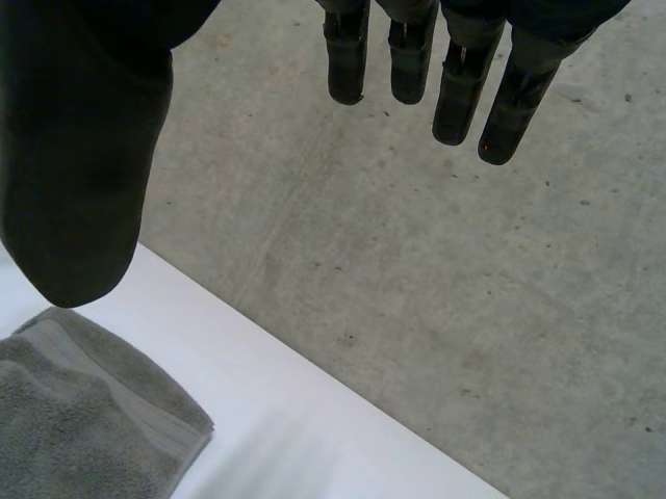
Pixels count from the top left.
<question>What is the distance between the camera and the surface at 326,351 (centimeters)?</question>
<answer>70.8 cm</answer>
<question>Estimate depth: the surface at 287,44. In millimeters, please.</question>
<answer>691 mm</answer>
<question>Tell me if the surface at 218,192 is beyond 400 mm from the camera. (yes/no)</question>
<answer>yes</answer>
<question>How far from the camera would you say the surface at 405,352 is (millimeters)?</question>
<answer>671 mm</answer>
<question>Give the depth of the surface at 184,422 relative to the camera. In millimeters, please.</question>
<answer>408 mm</answer>
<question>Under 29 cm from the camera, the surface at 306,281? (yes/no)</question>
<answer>no</answer>
